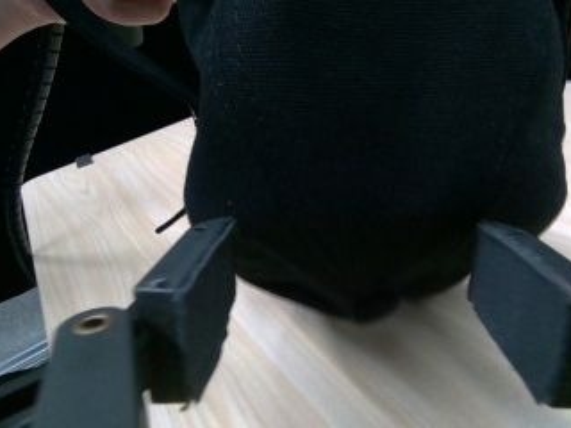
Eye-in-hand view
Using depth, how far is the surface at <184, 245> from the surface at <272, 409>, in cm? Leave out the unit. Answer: 15
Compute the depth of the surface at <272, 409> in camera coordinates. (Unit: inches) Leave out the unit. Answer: 8
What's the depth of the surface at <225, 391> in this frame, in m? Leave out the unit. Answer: 0.22
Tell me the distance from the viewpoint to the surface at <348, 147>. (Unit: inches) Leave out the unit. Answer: 5
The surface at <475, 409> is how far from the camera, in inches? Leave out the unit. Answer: 7
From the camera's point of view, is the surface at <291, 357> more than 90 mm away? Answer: Yes
